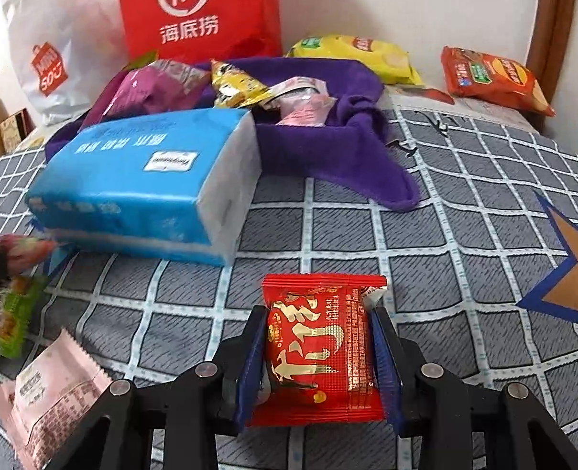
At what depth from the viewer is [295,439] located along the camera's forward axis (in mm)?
96

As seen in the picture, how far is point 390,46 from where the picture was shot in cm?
35.7

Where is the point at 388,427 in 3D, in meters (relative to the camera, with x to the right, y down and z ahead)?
(0.038, 0.078, 0.095)

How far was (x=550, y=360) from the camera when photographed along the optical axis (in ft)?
0.32

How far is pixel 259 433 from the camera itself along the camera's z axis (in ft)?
0.32

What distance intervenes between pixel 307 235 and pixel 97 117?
0.681 ft

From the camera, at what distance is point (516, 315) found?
0.391 ft

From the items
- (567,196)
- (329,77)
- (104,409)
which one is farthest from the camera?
(329,77)

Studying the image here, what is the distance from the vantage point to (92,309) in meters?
0.14

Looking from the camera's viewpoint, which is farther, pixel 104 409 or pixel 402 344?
pixel 402 344

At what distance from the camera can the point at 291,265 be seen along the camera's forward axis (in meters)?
0.16

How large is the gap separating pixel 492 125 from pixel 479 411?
1.021 feet

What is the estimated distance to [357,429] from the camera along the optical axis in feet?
0.32

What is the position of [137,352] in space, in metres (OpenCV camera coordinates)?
(-0.078, 0.059, 0.127)

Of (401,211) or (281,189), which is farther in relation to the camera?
(281,189)

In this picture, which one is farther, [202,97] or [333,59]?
[333,59]

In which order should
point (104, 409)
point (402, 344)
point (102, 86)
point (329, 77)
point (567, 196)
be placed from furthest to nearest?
1. point (102, 86)
2. point (329, 77)
3. point (567, 196)
4. point (402, 344)
5. point (104, 409)

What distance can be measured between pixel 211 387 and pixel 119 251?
0.440 ft

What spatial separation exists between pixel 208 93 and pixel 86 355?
24.2 centimetres

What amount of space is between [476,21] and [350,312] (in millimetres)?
551

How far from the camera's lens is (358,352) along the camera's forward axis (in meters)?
0.09

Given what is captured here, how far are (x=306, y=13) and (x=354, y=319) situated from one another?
0.49 metres

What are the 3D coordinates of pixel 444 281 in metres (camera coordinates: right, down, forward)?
(0.083, 0.025, 0.140)
